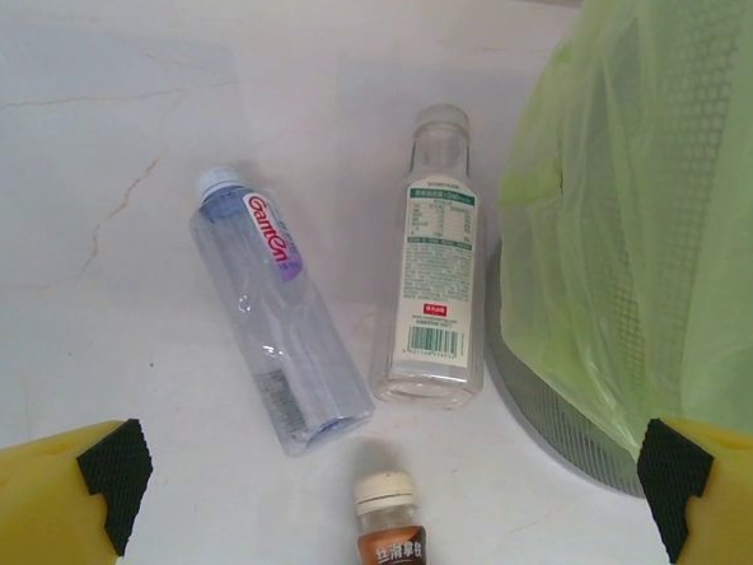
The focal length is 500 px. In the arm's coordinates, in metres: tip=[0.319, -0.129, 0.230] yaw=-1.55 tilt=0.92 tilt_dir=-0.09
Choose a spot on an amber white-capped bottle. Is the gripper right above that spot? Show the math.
Amber white-capped bottle: at (388, 514)
Spot straight below the gripper: (340, 490)
Offset right in the image ~ 0.023 m
Offset up in the image ~ -0.012 m
Image right, in the arm's axes = (cos(yaw), sin(yaw)) = (cos(-1.55), sin(-1.55)) = (0.021, -1.000)
Image up, in the arm's axes = (-sin(yaw), cos(yaw)) = (1.000, 0.021)
Move = offset right * image right + offset up * image up = 0.023 * (0.021, -1.000) + (-0.012) * (1.000, 0.021) = (-0.012, -0.023) m
Target = tip + move = (0.319, -0.129) + (-0.012, -0.023) = (0.307, -0.152) m
Distance to move = sqrt((-0.012)**2 + (-0.023)**2) = 0.026 m
Lined up (within 0.02 m)? 0.026 >= 0.02, so no
